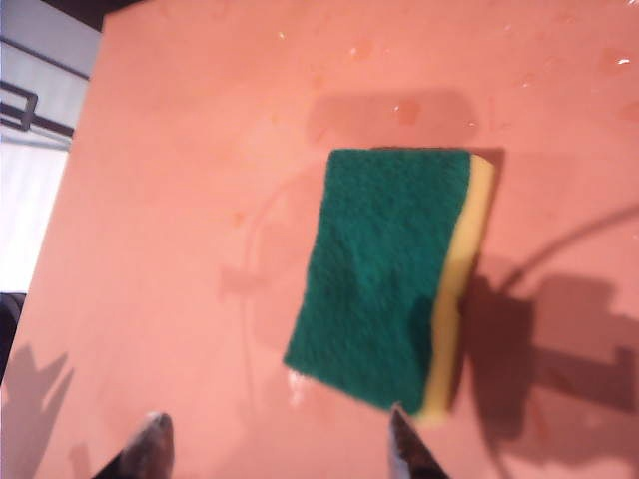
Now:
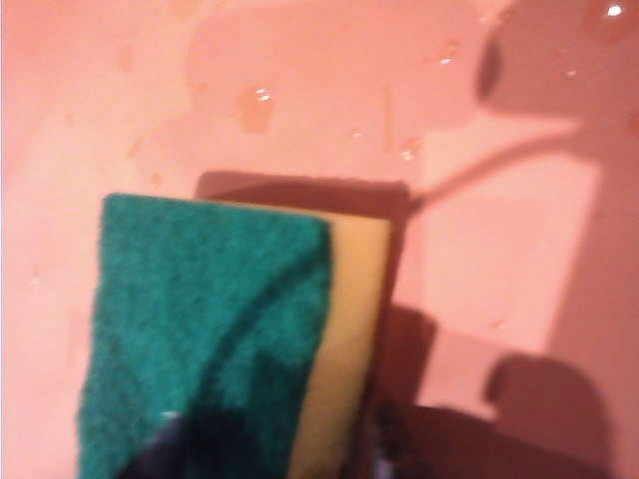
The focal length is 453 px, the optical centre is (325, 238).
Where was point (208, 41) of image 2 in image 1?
[377, 74]
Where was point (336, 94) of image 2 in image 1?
[461, 102]
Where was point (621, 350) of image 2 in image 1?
[614, 221]
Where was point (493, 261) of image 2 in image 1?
[550, 184]
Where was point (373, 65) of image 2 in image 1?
[484, 86]
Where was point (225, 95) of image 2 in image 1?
[388, 104]
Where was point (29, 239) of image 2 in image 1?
[234, 197]
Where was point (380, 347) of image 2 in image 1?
[483, 235]
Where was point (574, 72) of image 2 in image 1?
[594, 89]
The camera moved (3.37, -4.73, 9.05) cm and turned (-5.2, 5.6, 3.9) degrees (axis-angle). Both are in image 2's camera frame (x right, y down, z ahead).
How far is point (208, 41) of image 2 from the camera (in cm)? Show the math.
In image 1: (377, 74)
Lens distortion: small
Without the rotation = (377, 74) rotated by (5.2, -5.6, -3.9) degrees = (321, 25)
Shift in x = 321 - 208 = 113 px
Pixels from centre = 321 - 325 = -4 px
Depth = (focal length × move right - pixels from centre × move ahead) / shift = (453 × 3.37 - (-4) × 9.05) / 113 = (1526.61 - (-36.2)) / 113 = 1562.81 / 113 = 13.8 cm
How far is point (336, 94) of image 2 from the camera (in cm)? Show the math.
In image 1: (461, 102)
Lens distortion: small
Without the rotation = (461, 102) rotated by (5.2, -5.6, -3.9) degrees = (407, 52)
Shift in x = 407 - 336 = 71 px
Pixels from centre = 407 - 325 = 82 px
Depth = (focal length × move right - pixels from centre × move ahead) / shift = (453 × 3.37 - 82 × 9.05) / 71 = (1526.61 - 742.1) / 71 = 784.51 / 71 = 11.0 cm
